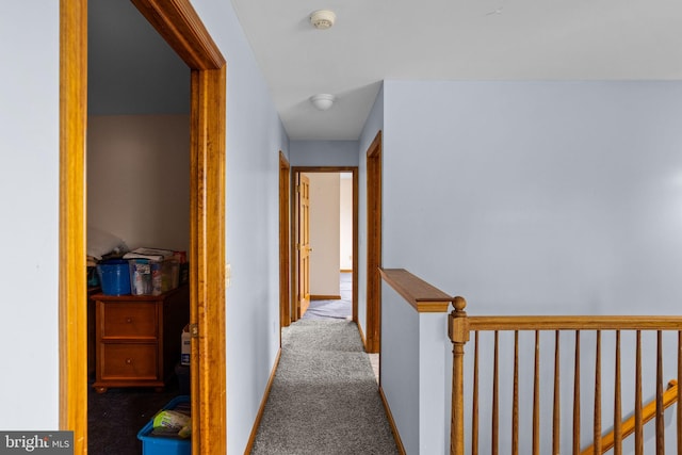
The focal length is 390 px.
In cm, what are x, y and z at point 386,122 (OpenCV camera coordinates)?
(34, -78, 288)

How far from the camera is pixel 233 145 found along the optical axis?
6.17 feet

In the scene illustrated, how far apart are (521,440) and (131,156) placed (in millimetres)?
3878

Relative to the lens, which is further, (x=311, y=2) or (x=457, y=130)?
(x=457, y=130)

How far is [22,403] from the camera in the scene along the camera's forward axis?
64 centimetres

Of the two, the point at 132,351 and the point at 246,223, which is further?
the point at 132,351

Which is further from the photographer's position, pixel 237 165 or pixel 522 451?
pixel 522 451

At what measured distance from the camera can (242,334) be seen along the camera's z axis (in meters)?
2.11

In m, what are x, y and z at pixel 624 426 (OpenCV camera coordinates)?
(2.11, 1.48, 2.88)

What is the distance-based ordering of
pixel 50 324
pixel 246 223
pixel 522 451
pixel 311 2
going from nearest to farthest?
1. pixel 50 324
2. pixel 311 2
3. pixel 246 223
4. pixel 522 451

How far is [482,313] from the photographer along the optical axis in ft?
9.45

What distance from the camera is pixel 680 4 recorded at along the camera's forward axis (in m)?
1.89

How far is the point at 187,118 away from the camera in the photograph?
3.43 m

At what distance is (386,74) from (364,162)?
4.78ft

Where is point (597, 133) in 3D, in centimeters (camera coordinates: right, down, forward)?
(192, -70, 291)

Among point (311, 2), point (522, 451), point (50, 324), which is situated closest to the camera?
point (50, 324)

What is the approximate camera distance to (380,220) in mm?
2975

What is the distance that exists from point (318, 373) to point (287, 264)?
155cm

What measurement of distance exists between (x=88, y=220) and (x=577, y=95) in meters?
4.13

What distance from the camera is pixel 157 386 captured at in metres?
2.88

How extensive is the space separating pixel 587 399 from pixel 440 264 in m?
1.42

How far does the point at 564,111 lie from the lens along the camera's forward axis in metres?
2.91

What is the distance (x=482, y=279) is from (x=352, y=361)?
1500 millimetres
